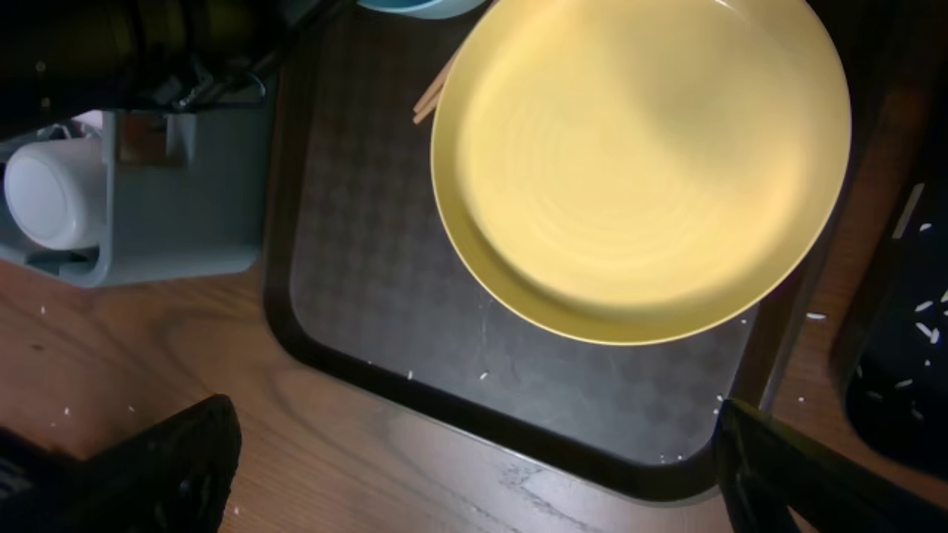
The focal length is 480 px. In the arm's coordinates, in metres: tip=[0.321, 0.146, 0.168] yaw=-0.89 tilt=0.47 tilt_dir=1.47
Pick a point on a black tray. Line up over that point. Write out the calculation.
Black tray: at (382, 316)
Where the gripper would land: (581, 299)
Gap right in the image ≈ -0.122 m
Gap up in the image ≈ -0.019 m
Image right, in the arm's axes = (cos(yaw), sin(yaw)) = (cos(-0.89), sin(-0.89)) = (0.629, -0.777)
Image up, in the arm's axes = (-sin(yaw), cos(yaw)) = (0.777, 0.629)
Move = gap right · image right + gap up · image up = -0.122 · (0.629, -0.777) + (-0.019) · (0.777, 0.629) = (-0.092, 0.083) m
Target = tip + move = (0.321, 0.146) + (-0.092, 0.083) = (0.229, 0.229) m
Distance to move = √((-0.092)² + 0.083²) = 0.124 m
Lined up before the move (within 0.02 m)? 0.124 ≥ 0.02, so no
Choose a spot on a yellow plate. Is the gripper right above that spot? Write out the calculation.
Yellow plate: at (640, 142)
Where the gripper would land: (581, 299)
Gap right in the image ≈ 0.026 m
Gap up in the image ≈ 0.080 m
Image right, in the arm's axes = (cos(yaw), sin(yaw)) = (cos(-0.89), sin(-0.89)) = (0.629, -0.777)
Image up, in the arm's axes = (-sin(yaw), cos(yaw)) = (0.777, 0.629)
Move = gap right · image right + gap up · image up = 0.026 · (0.629, -0.777) + 0.080 · (0.777, 0.629) = (0.079, 0.030) m
Target = tip + move = (0.321, 0.146) + (0.079, 0.030) = (0.400, 0.176) m
Distance to move = √(0.079² + 0.030²) = 0.085 m
Lined up (within 0.02 m)? 0.085 ≥ 0.02, so no
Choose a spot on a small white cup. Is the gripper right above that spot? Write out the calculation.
Small white cup: at (54, 178)
Where the gripper would land: (581, 299)
Gap right in the image ≈ -0.250 m
Gap up in the image ≈ 0.062 m
Image right, in the arm's axes = (cos(yaw), sin(yaw)) = (cos(-0.89), sin(-0.89)) = (0.629, -0.777)
Image up, in the arm's axes = (-sin(yaw), cos(yaw)) = (0.777, 0.629)
Move = gap right · image right + gap up · image up = -0.250 · (0.629, -0.777) + 0.062 · (0.777, 0.629) = (-0.109, 0.233) m
Target = tip + move = (0.321, 0.146) + (-0.109, 0.233) = (0.212, 0.379) m
Distance to move = √((-0.109)² + 0.233²) = 0.257 m
Lined up (within 0.02 m)? 0.257 ≥ 0.02, so no
